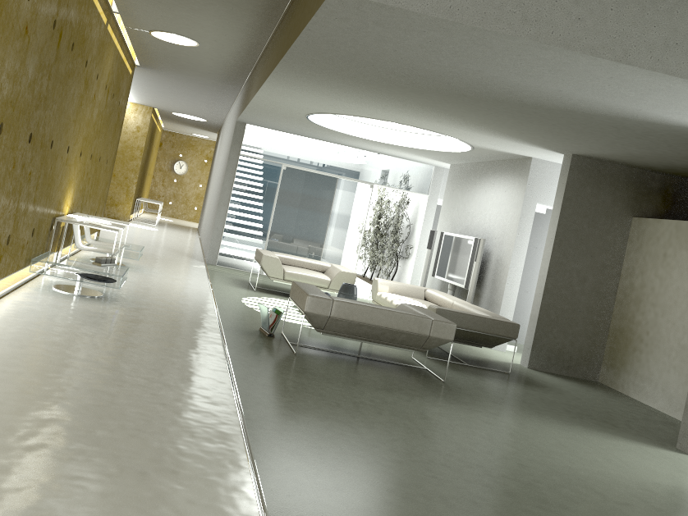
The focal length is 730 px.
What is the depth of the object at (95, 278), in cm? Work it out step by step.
Endpoints: (79, 275), (116, 281)
True span ≈ 39.6 cm
Apparent span = √((116 - 79)² + (281 - 275)²) = 37 px
Distance = focal length · true span / apparent span = 730 · 39.6 / 37 = 781.3 cm
